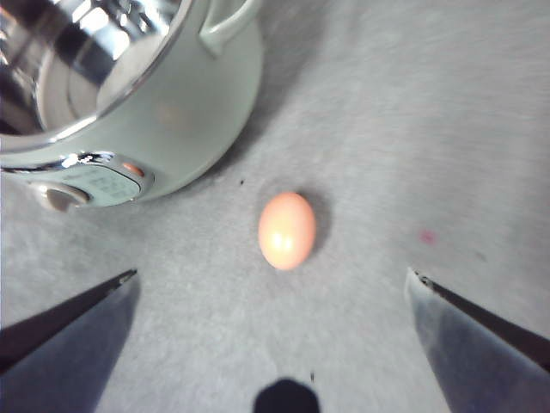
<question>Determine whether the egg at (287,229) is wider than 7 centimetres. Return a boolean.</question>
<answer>false</answer>
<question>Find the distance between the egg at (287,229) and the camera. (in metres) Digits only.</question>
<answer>0.28</answer>
